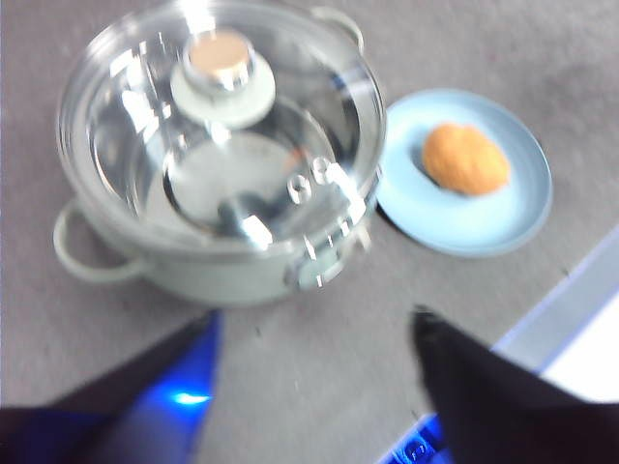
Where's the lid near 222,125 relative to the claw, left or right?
left
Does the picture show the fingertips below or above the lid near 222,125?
below
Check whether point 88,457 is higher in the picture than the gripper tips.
no
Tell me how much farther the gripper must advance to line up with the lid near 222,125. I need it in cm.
18.8 cm
